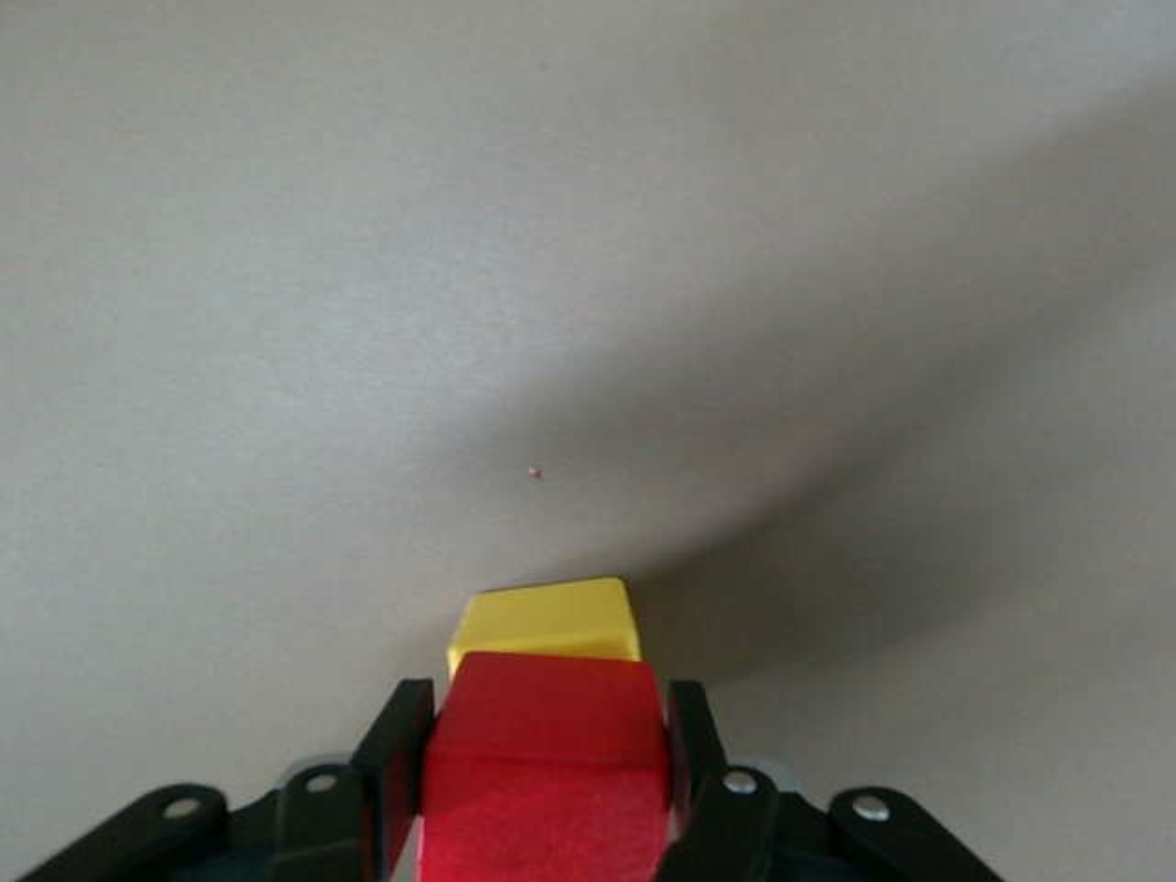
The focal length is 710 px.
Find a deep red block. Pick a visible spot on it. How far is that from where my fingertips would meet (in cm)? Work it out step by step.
Where the fingertips would meet: pixel (549, 718), depth ~ 16.4 cm
Deep red block: pixel (548, 763), depth ~ 13.3 cm
Ahead = object depth - fingertip depth = 13.3 - 16.4 = -3.1 cm
Right of the fingertips ~ 0.2 cm
Down from the fingertips ~ -0.3 cm
Total distance = sqrt(ahead**2 + right**2 + down**2) = sqrt((-3.1)**2 + 0.2**2 + (-0.3)**2) = 3.1 cm
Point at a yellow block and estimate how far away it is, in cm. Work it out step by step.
Pixel: (544, 621)
Opposite edges: (455, 633), (635, 617)
Size in the image = sqrt((635 - 455)**2 + (633 - 617)**2) = 181 px
True size ~ 4.9 cm
Distance from the camera = focal length * true size / size in the image = 710 * 4.9 / 181 = 19.2 cm
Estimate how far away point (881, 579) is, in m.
0.240
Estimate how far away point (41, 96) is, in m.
0.212
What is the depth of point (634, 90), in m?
0.218
